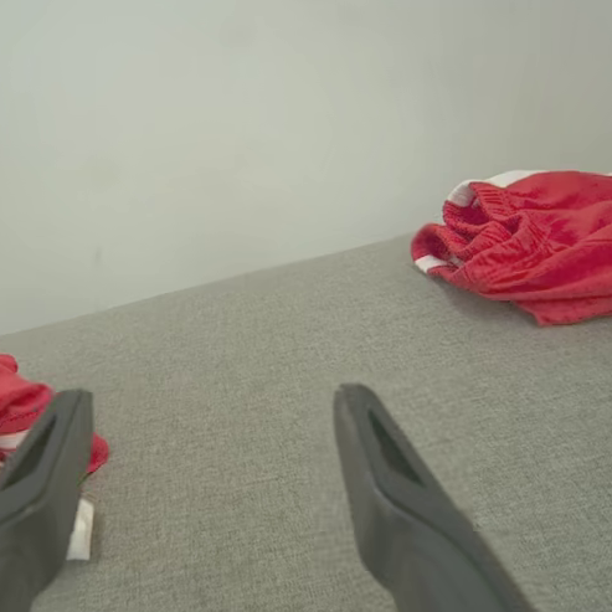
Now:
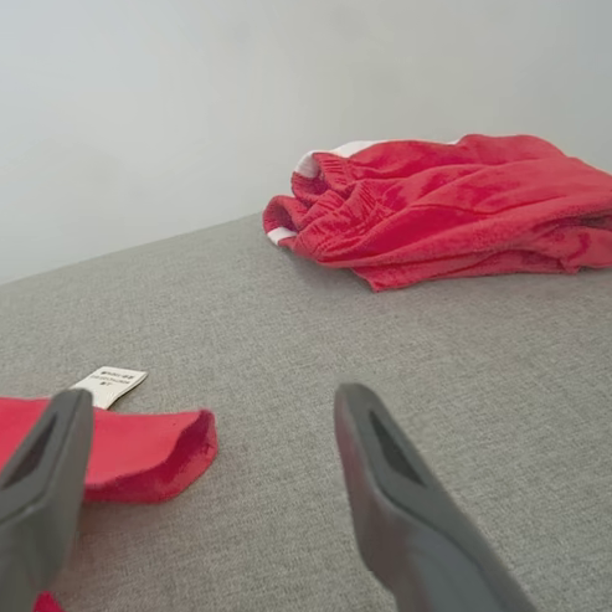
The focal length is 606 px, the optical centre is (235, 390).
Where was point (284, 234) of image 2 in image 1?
[434, 262]
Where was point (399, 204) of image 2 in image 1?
[567, 237]
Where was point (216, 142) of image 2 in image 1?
[350, 167]
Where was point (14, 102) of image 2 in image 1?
[160, 127]
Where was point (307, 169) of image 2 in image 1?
[460, 198]
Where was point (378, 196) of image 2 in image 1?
[543, 229]
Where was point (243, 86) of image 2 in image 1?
[382, 113]
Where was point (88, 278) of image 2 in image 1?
[233, 299]
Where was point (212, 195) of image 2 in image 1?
[342, 219]
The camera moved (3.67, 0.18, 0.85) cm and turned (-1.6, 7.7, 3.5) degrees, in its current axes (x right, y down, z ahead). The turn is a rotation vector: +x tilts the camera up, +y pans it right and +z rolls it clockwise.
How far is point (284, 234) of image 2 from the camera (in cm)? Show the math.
Same point in image 1: (434, 262)
Lens distortion: small
With the camera's turn undone = (434, 262) rotated by (1.6, -7.7, -3.5) degrees = (340, 240)
Disparity in x = 340 − 284 = 56 px
Pixels from centre = 340 − 235 = 105 px
Depth = (focal length × move right − pixels from centre × move ahead) / disparity = (606 × 3.67 − 105 × 0.85) / 56 = (2224.02 − 89.25) / 56 = 2134.77 / 56 = 38.1 cm
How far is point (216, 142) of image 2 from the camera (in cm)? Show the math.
Same point in image 1: (350, 167)
Lens distortion: small
With the camera's turn undone = (350, 167) rotated by (1.6, -7.7, -3.5) degrees = (254, 147)
Disparity in x = 254 − 216 = 38 px
Pixels from centre = 254 − 235 = 19 px
Depth = (focal length × move right − pixels from centre × move ahead) / disparity = (606 × 3.67 − 19 × 0.85) / 38 = (2224.02 − 16.15) / 38 = 2207.87 / 38 = 58.1 cm
